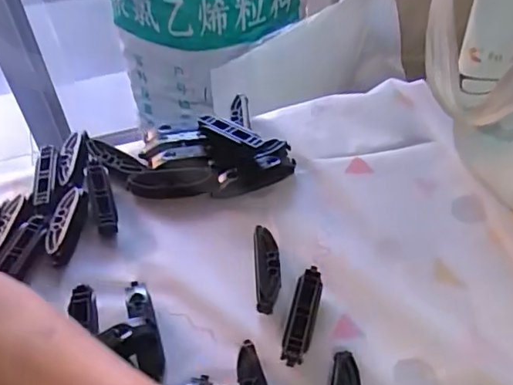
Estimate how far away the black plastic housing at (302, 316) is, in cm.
39.6
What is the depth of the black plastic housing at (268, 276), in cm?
43.0
